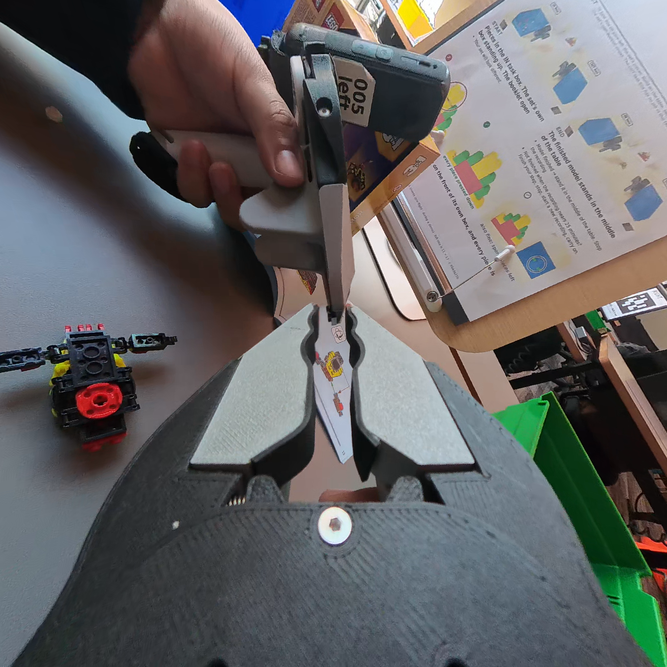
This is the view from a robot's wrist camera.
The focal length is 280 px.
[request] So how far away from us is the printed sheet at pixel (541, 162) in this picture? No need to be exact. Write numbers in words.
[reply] two hundred seventy-nine millimetres
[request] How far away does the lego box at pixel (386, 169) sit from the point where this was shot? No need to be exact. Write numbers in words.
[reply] two hundred forty-four millimetres
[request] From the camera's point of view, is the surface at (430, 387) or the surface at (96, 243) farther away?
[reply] the surface at (96, 243)
